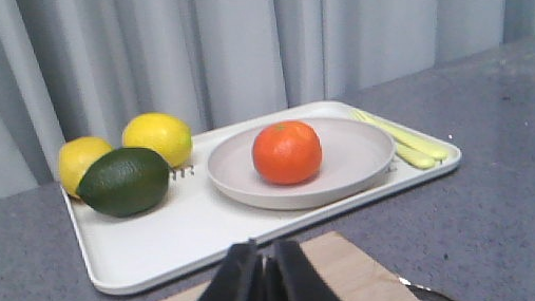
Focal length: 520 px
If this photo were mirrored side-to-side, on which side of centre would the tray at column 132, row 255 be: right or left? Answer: right
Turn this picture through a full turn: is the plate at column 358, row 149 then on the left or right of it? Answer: right
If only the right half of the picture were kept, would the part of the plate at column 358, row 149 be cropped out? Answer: no
